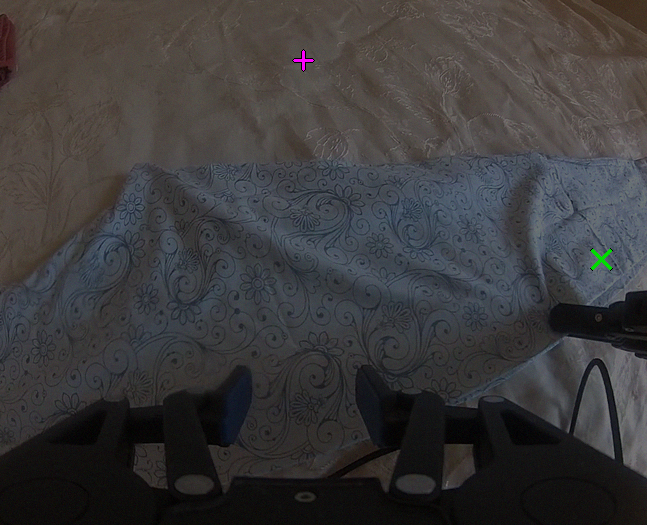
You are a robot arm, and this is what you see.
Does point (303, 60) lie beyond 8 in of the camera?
yes
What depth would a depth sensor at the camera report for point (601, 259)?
approximately 10.3 in
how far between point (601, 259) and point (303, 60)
approximately 12.5 in
